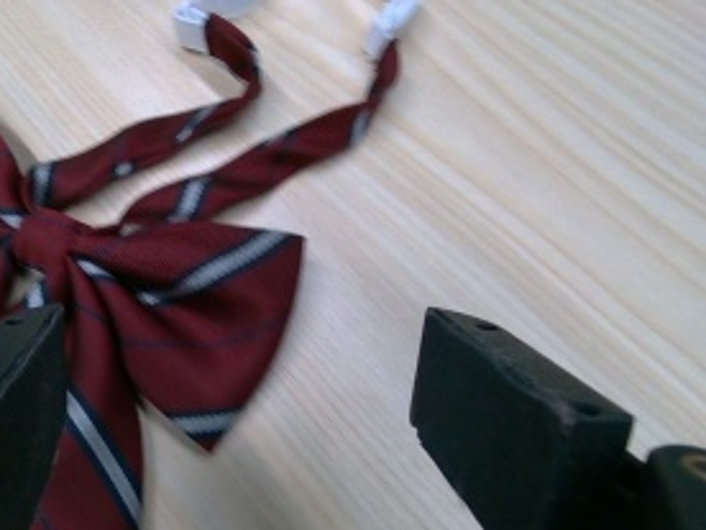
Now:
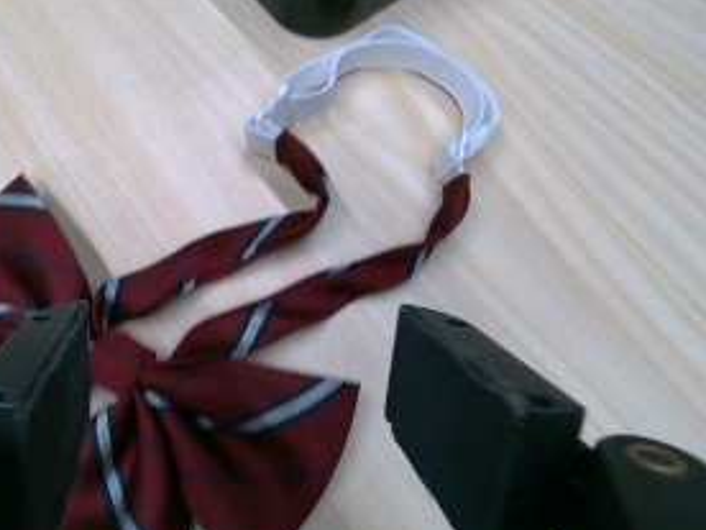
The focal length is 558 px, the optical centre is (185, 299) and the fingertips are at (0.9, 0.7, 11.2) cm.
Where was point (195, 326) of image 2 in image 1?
[131, 202]
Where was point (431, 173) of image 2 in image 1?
[363, 56]
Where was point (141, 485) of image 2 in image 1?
[81, 355]
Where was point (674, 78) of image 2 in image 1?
out of view
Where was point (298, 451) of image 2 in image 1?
[244, 305]
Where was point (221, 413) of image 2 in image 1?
[160, 273]
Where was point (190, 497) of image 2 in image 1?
[133, 366]
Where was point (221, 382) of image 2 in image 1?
[157, 242]
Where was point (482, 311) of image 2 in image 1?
[428, 176]
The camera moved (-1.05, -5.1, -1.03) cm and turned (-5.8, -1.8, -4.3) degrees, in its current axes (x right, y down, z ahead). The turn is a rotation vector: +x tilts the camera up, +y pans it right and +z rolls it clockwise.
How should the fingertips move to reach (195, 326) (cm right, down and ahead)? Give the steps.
In image 1: (131, 202)
Lens distortion: small
Corrected for the turn = (131, 202) rotated by (5.8, 1.8, 4.3) degrees = (157, 140)
Parallax in y = 140 − 326 = -186 px
Pixels from centre = 140 − 299 = -159 px
Depth = (focal length × move down − pixels from centre × move ahead) / parallax = (558 × (-5.1) − (-159) × (-1.03)) / (-186) = (-2845.8 − 163.77) / (-186) = -3009.57 / (-186) = 16.2 cm
Right of the camera = (x − centre x) × depth / focal length = (195 − 185) × 16.2 / 558 = 0.3 cm
Down from the camera = (y − centre y) × depth / focal length = (326 − 299) × 16.2 / 558 = 0.8 cm
From the fingertips = (right, down, depth) − fingertips = (0.3, 0.8, 16.2) − (0.9, 0.7, 11.2) = (-0.6, 0.1, 5.0) cm
Would the fingertips close on that exact spot? no
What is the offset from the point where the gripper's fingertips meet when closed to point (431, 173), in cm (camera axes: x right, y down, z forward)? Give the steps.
In image 1: (363, 56)
Lens distortion: small
Corrected for the turn = (363, 56) rotated by (5.8, 1.8, 4.3) degrees = (413, -2)
Parallax in y = -2 − 173 = -175 px
Pixels from centre = -2 − 299 = -301 px
Depth = (focal length × move down − pixels from centre × move ahead) / parallax = (558 × (-5.1) − (-301) × (-1.03)) / (-175) = (-2845.8 − 310.03) / (-175) = -3155.83 / (-175) = 18.0 cm
Right of the camera = (x − centre x) × depth / focal length = (431 − 185) × 18.0 / 558 = 7.9 cm
Down from the camera = (y − centre y) × depth / focal length = (173 − 299) × 18.0 / 558 = -4.1 cm
From the fingertips = (right, down, depth) − fingertips = (7.9, -4.1, 18.0) − (0.9, 0.7, 11.2) = (7.0, -4.8, 6.8) cm
Would the fingertips close on that exact spot? no
